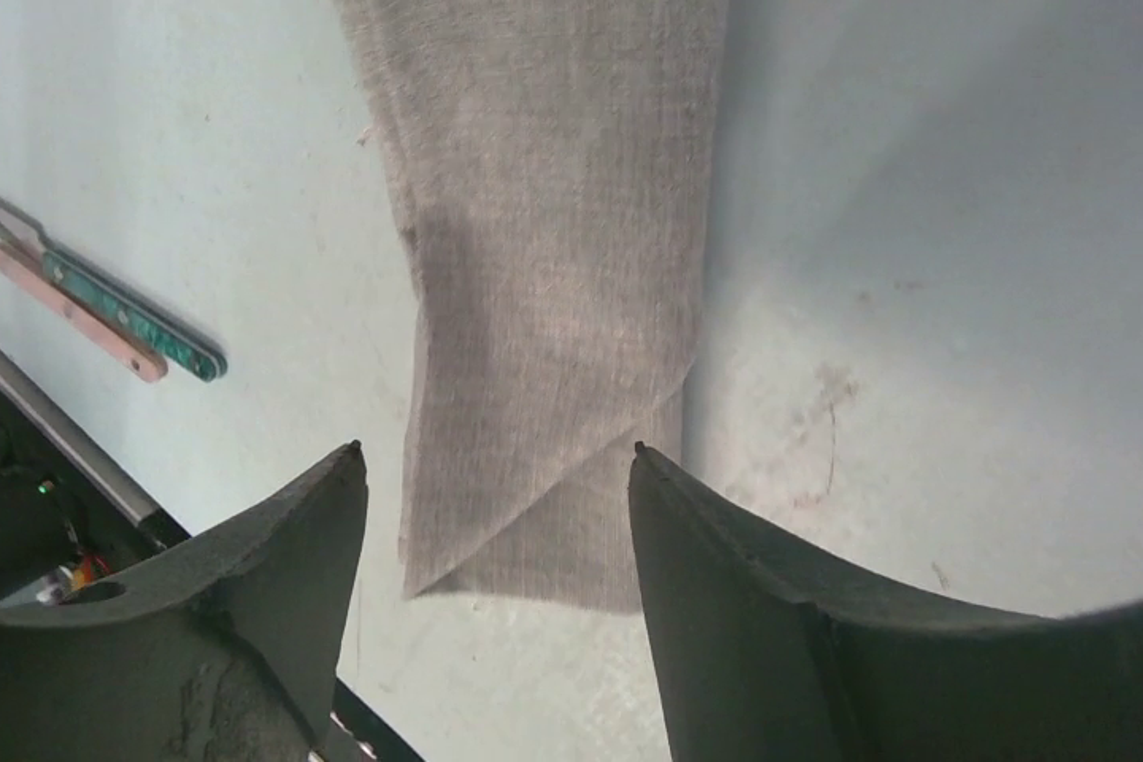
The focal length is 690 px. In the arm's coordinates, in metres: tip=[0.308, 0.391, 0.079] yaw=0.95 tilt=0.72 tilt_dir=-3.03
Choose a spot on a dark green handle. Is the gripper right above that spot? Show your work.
Dark green handle: pixel (69, 270)
Spot straight below the gripper: (566, 401)
Error right in the image ≈ -0.262 m
Error up in the image ≈ 0.001 m
Image right, in the arm's axes = (cos(yaw), sin(yaw)) = (cos(0.95), sin(0.95)) = (0.582, 0.813)
Image up, in the arm's axes = (-sin(yaw), cos(yaw)) = (-0.813, 0.582)
Move = error right × image right + error up × image up = -0.262 × (0.582, 0.813) + 0.001 × (-0.813, 0.582) = (-0.153, -0.212) m
New position = tip + move = (0.308, 0.391) + (-0.153, -0.212) = (0.155, 0.179) m
Distance to move = √((-0.153)² + (-0.212)²) = 0.261 m
Lined up (within 0.02 m)? 0.261 ≥ 0.02, so no
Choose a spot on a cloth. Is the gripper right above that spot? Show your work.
Cloth: pixel (540, 99)
Spot straight below the gripper: (566, 401)
Error right in the image ≈ -0.009 m
Error up in the image ≈ 0.073 m
Image right, in the arm's axes = (cos(yaw), sin(yaw)) = (cos(0.95), sin(0.95)) = (0.582, 0.813)
Image up, in the arm's axes = (-sin(yaw), cos(yaw)) = (-0.813, 0.582)
Move = error right × image right + error up × image up = -0.009 × (0.582, 0.813) + 0.073 × (-0.813, 0.582) = (-0.065, 0.035) m
New position = tip + move = (0.308, 0.391) + (-0.065, 0.035) = (0.243, 0.426) m
Distance to move = √((-0.065)² + 0.035²) = 0.074 m
Lined up (within 0.02 m)? 0.074 ≥ 0.02, so no
